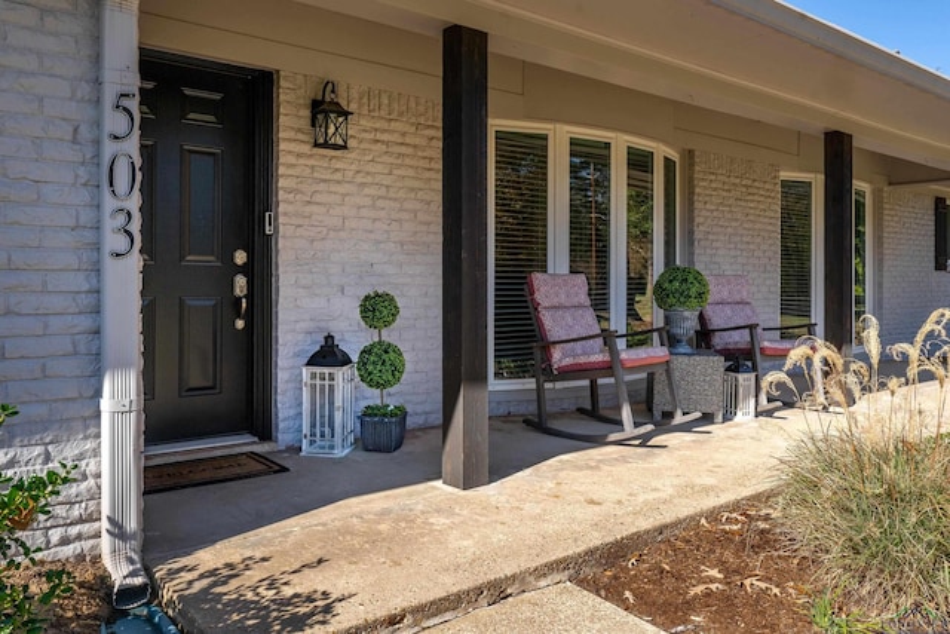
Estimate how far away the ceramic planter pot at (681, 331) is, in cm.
490.6
